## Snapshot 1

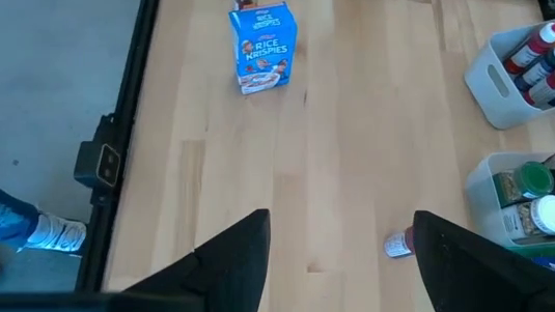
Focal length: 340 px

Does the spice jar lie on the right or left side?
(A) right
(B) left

A

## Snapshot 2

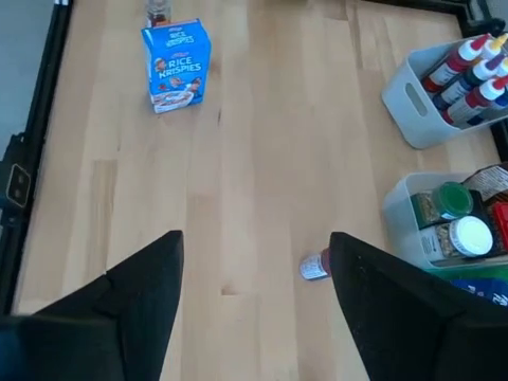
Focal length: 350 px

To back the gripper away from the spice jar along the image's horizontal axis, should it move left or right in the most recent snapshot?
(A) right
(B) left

B

